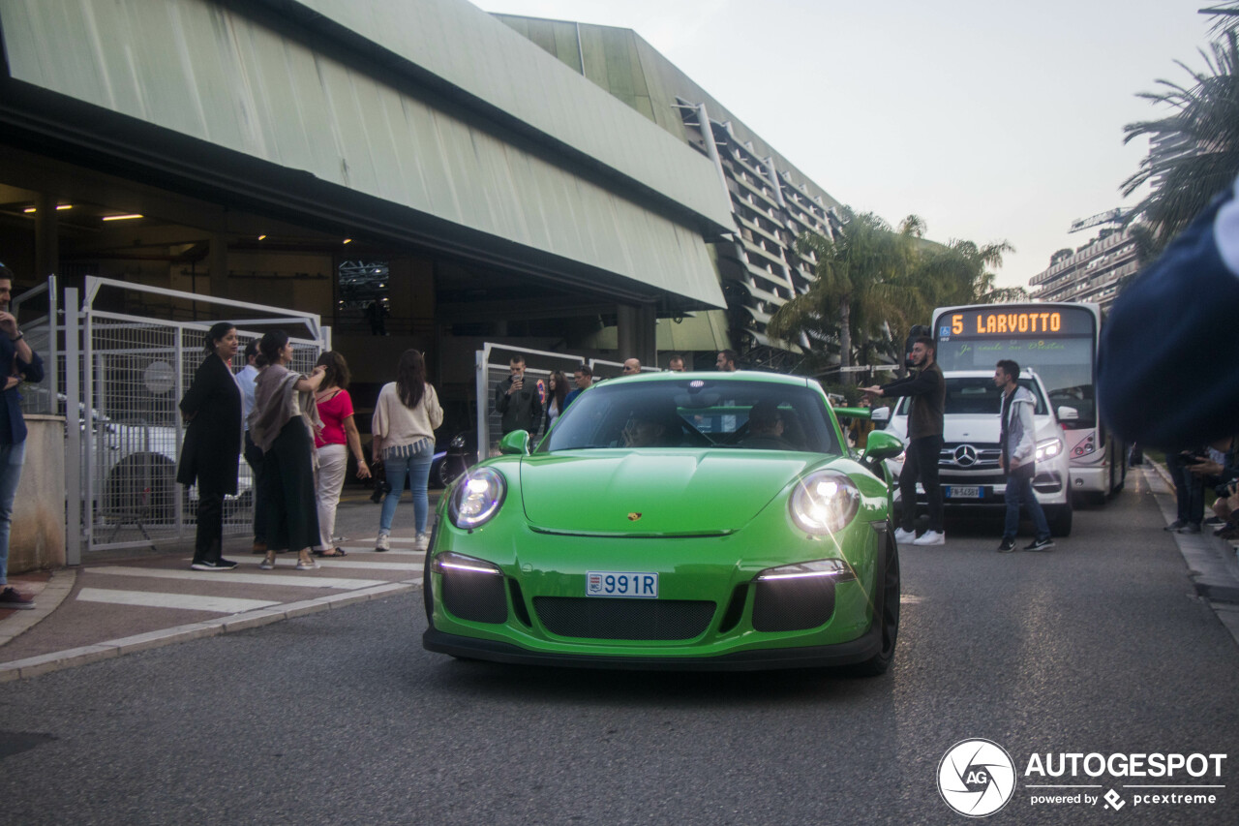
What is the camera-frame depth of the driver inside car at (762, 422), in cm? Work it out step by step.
Edge pixels: (739, 446), (793, 446)
Real size parallel to the image plane ≈ 27.5 cm
Size in the image = 793 − 739 = 54 px
Focal length ≈ 1130 px
Depth = focal length × real size ÷ size in the image = 1130 × 27.5 ÷ 54 = 575.5 cm
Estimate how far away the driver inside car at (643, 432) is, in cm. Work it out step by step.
Edge pixels: (622, 430), (665, 430)
Real size parallel to the image plane ≈ 21.9 cm
Size in the image = 665 − 622 = 43 px
Depth = focal length × real size ÷ size in the image = 1130 × 21.9 ÷ 43 = 575.5 cm
